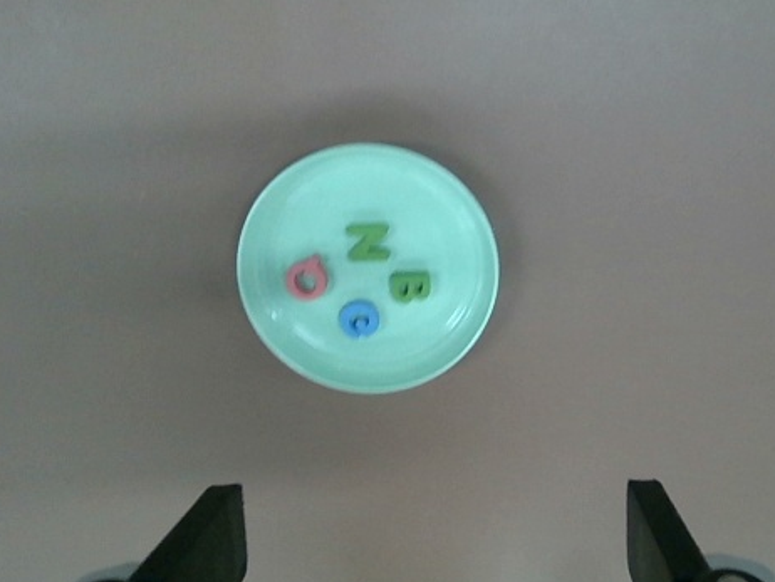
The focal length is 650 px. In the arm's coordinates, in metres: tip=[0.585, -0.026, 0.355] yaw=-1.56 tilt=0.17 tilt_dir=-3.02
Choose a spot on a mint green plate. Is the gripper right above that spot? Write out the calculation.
Mint green plate: at (398, 237)
Where the gripper would land: (450, 208)
Offset right in the image ≈ -0.041 m
Offset up in the image ≈ -0.024 m
Image right, in the arm's axes = (cos(yaw), sin(yaw)) = (cos(-1.56), sin(-1.56)) = (0.011, -1.000)
Image up, in the arm's axes = (-sin(yaw), cos(yaw)) = (1.000, 0.011)
Move = offset right * image right + offset up * image up = -0.041 * (0.011, -1.000) + (-0.024) * (1.000, 0.011) = (-0.024, 0.041) m
Target = tip + move = (0.585, -0.026) + (-0.024, 0.041) = (0.561, 0.015) m
Length of the move = sqrt((-0.024)^2 + 0.041^2) = 0.048 m
Lined up (within 0.02 m)? 0.048 >= 0.02, so no
